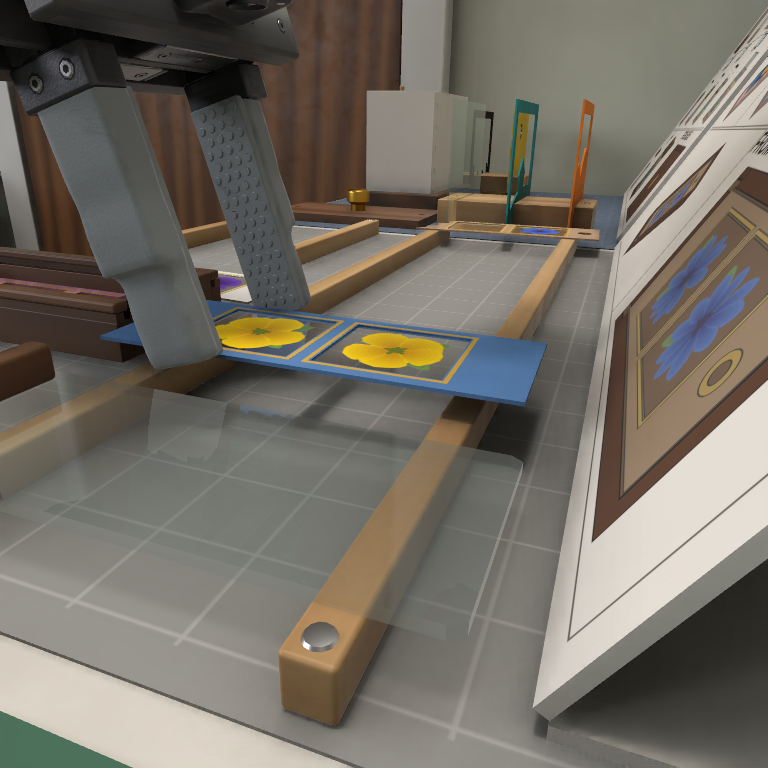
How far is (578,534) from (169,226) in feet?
0.423

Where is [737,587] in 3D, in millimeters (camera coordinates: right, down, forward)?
(69, 40, 121)

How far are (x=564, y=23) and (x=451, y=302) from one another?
755mm

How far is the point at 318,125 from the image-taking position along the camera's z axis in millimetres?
1024

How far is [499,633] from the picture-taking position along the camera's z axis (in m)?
0.113

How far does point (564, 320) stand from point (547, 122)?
0.744 metres

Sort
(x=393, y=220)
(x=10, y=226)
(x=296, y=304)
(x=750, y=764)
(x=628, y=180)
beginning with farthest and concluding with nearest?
(x=10, y=226), (x=628, y=180), (x=393, y=220), (x=296, y=304), (x=750, y=764)

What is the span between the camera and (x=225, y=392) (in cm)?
21.2

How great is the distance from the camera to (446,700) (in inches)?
3.92

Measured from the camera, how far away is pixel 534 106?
1.821ft

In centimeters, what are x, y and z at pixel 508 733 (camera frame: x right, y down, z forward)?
(1.9, 5.3, 9.4)

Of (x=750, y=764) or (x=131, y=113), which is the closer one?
(x=750, y=764)

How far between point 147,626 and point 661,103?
97.6 centimetres

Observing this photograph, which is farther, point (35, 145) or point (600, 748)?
point (35, 145)

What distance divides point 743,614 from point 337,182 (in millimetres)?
1019

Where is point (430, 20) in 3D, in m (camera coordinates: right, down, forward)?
(0.067, -0.527, 0.901)

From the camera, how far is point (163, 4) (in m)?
0.159

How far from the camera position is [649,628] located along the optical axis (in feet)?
0.264

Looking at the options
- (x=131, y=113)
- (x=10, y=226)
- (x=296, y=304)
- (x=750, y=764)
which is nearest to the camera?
(x=750, y=764)

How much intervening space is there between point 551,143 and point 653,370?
2.899 ft

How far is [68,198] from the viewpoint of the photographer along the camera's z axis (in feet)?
4.135

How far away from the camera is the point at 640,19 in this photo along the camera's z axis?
84.5cm

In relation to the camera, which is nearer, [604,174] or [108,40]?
[108,40]
